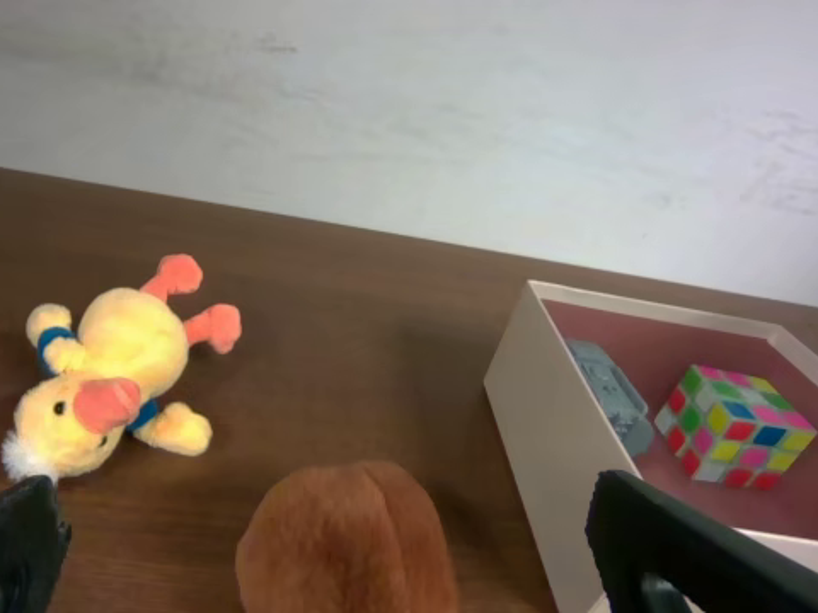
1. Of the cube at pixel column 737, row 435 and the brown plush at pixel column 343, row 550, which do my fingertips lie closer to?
The brown plush
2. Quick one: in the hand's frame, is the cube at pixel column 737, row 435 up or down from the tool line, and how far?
6.0 inches down
